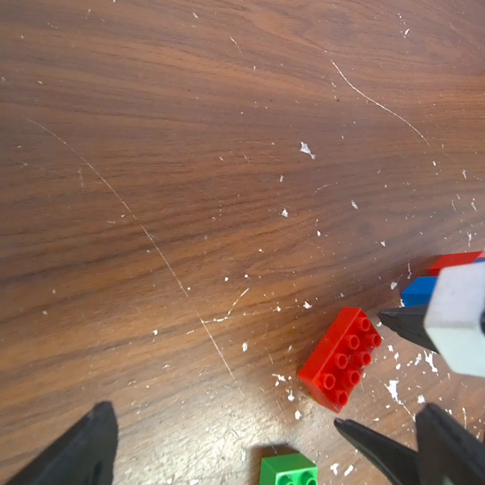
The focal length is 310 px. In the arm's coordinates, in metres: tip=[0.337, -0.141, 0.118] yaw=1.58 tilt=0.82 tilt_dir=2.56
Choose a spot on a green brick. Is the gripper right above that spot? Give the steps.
Green brick: at (288, 468)
Where the gripper would land: (177, 349)
Error right in the image: about 0.067 m
Error up in the image: about -0.070 m
Image right, in the arm's axes = (cos(yaw), sin(yaw)) = (cos(1.58), sin(1.58)) = (-0.009, 1.000)
Image up, in the arm's axes = (-sin(yaw), cos(yaw)) = (-1.000, -0.009)
Move = error right * image right + error up * image up = 0.067 * (-0.009, 1.000) + (-0.070) * (-1.000, -0.009) = (0.069, 0.068) m
New position = tip + move = (0.337, -0.141) + (0.069, 0.068) = (0.406, -0.073) m
Distance to move = sqrt(0.069^2 + 0.068^2) = 0.097 m
Lined up (within 0.02 m)? 0.097 >= 0.02, so no
